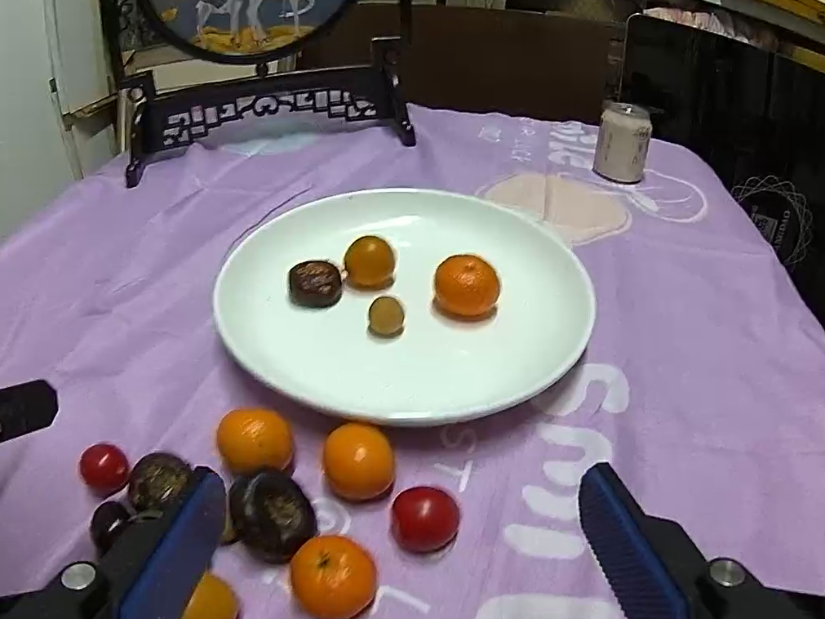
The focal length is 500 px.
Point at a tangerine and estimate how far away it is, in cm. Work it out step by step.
Location: (464, 280)
Edge pixels: (434, 286), (500, 286)
Size in pixels = 500 - 434 = 66 px
Real size: about 4.4 cm
Depth = focal length * real size / size in pixels = 500 * 4.4 / 66 = 33.3 cm
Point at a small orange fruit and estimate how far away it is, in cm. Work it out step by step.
Location: (356, 453)
Edge pixels: (358, 424), (358, 500)
Size in pixels = 500 - 424 = 76 px
Real size: about 3.7 cm
Depth = focal length * real size / size in pixels = 500 * 3.7 / 76 = 24.3 cm
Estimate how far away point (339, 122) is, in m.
0.665
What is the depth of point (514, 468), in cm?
25.6
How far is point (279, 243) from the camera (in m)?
0.382
